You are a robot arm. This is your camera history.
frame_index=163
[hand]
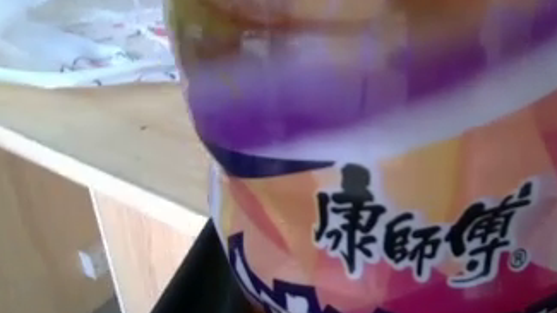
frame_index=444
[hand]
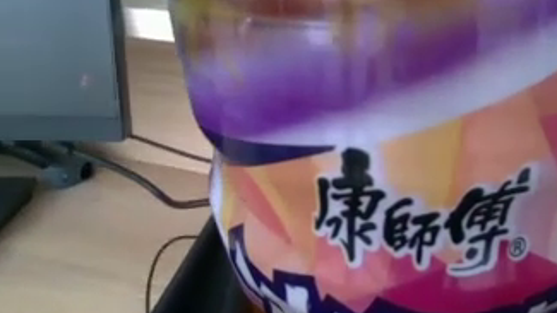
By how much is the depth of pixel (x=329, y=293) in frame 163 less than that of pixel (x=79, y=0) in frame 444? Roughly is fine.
11 inches
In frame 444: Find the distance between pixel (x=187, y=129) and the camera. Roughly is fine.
about 21 inches
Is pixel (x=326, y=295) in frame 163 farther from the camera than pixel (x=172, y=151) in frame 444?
nope
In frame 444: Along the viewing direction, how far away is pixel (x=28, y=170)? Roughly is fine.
about 22 inches
